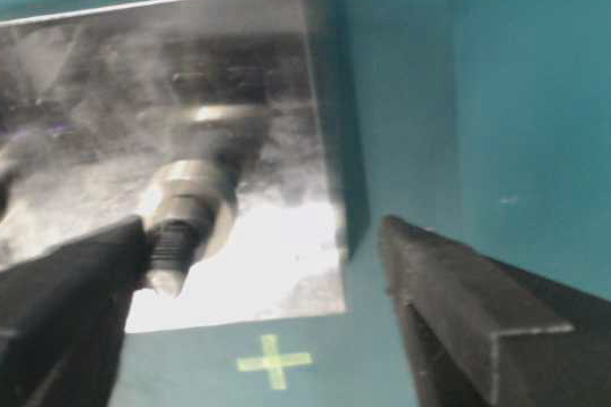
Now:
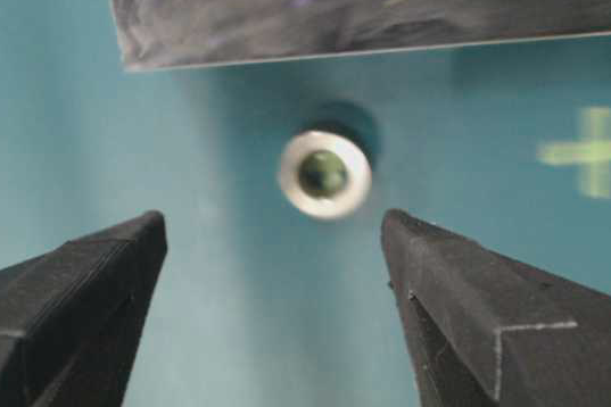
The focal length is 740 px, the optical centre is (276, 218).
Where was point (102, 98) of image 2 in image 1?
out of view
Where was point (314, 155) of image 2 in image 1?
hidden
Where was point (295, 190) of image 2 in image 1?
hidden
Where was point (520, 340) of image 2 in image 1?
on the gripper
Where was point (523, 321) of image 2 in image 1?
on the gripper
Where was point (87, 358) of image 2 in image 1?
on the gripper
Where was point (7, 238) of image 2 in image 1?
out of view
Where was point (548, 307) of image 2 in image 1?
on the gripper
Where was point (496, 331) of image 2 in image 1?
on the gripper
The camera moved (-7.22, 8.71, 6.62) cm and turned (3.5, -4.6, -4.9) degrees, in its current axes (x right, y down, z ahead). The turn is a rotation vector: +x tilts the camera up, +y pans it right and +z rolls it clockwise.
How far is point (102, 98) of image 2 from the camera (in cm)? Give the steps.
In image 1: out of view, so can't triangulate
Depth by eye ≈ 21.7 cm
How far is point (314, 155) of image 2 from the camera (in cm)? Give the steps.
In image 1: hidden, so can't triangulate
Depth by eye ≈ 20.9 cm
